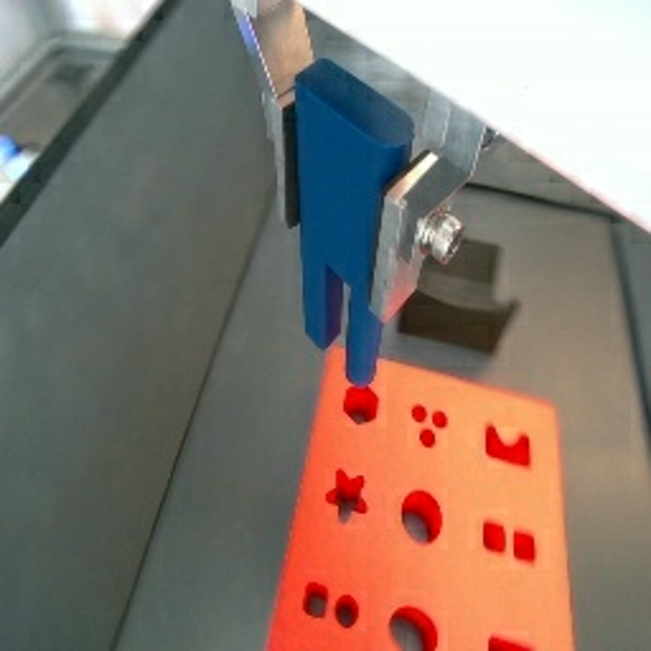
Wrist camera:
<question>Depth estimate for the blue peg at [339, 217], please. Use mm. Reply in plain English.</question>
<answer>Looking through the camera, the blue peg at [339, 217] is about 133 mm away.</answer>
<question>From the camera, how far is the red board at [420, 512], in mm? Reply in plain English.</question>
<answer>The distance from the camera to the red board at [420, 512] is 376 mm.</answer>
<question>What margin of depth does the surface at [629, 316] have over the surface at [113, 197], in mm? Reply in plain English.</question>
<answer>The surface at [629, 316] sits deeper in the scene than the surface at [113, 197], by 90 mm.</answer>
<question>Farther one, the surface at [230, 153] or the surface at [133, 586]? Reply in plain English.</question>
<answer>Between the surface at [230, 153] and the surface at [133, 586], the object deeper in the scene is the surface at [230, 153].</answer>
<question>I'd like the distance from the camera to the surface at [377, 476]. Use mm. Reply in plain English.</question>
<answer>The surface at [377, 476] appears at a camera distance of 362 mm.</answer>
<question>Which of these is closer to the viewer: the surface at [288, 486] or the surface at [222, 217]? Reply in plain English.</question>
<answer>Looking at the surface at [288, 486] and the surface at [222, 217], what sits nearer the lens is the surface at [288, 486].</answer>
